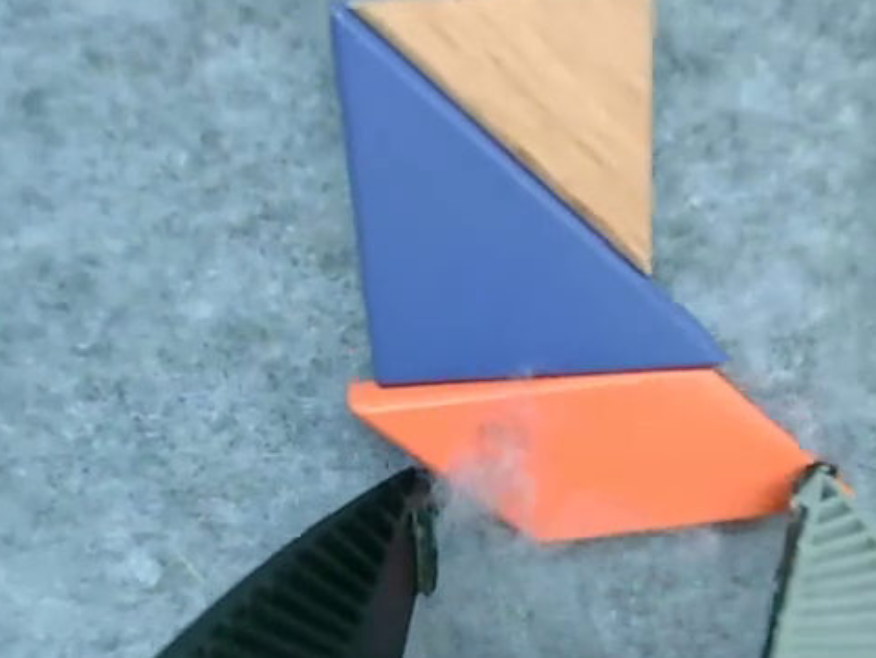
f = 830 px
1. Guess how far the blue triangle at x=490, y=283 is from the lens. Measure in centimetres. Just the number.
10.2
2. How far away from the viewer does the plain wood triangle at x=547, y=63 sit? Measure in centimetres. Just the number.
9.6
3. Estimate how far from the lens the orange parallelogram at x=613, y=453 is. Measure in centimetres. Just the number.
11.1
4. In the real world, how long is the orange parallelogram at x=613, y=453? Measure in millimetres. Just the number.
51
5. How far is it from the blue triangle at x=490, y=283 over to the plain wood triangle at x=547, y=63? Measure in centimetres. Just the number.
2.6
